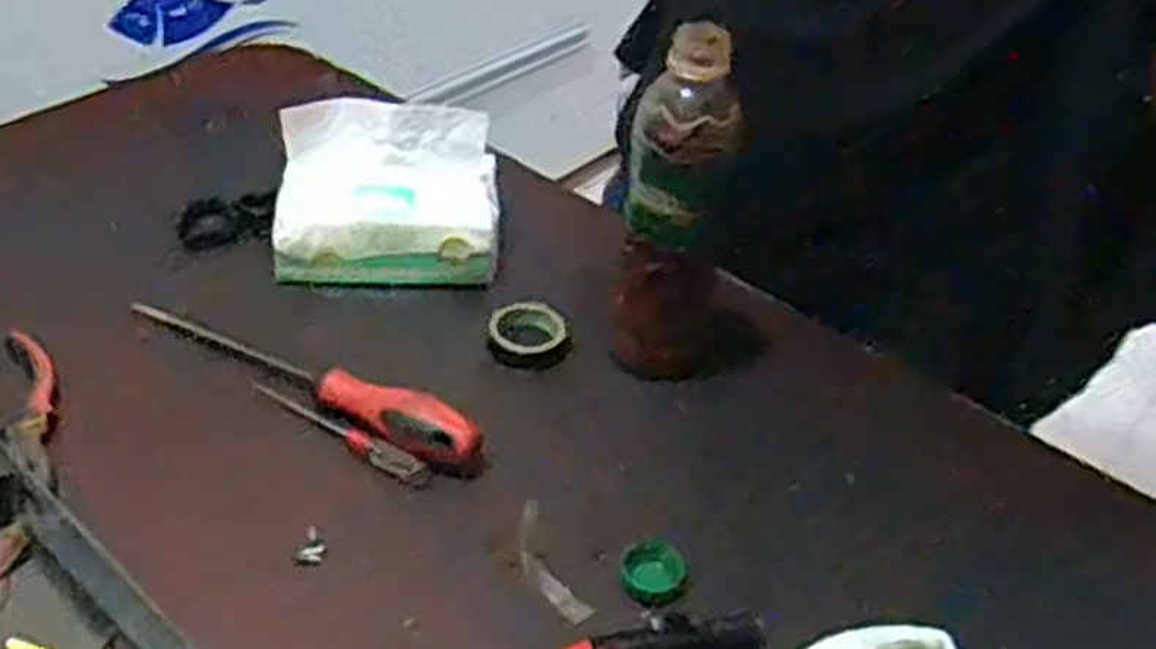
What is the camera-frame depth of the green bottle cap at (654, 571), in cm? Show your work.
Edges: (619, 570), (689, 570)
Physical size across the line of sight ~ 3.6 cm
Apparent size = 689 - 619 = 70 px
Focal length ~ 1100 px
Distance from the camera = focal length * physical size / apparent size = 1100 * 3.6 / 70 = 56.6 cm
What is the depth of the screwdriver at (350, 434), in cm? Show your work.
Edges: (253, 386), (427, 479)
Physical size across the line of sight ~ 11.2 cm
Apparent size = sqrt((427 - 253)**2 + (479 - 386)**2) = 197 px
Distance from the camera = focal length * physical size / apparent size = 1100 * 11.2 / 197 = 62.5 cm
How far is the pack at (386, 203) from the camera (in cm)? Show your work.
Edges: (274, 204), (500, 204)
Physical size across the line of sight ~ 14.9 cm
Apparent size = 500 - 274 = 226 px
Distance from the camera = focal length * physical size / apparent size = 1100 * 14.9 / 226 = 72.5 cm
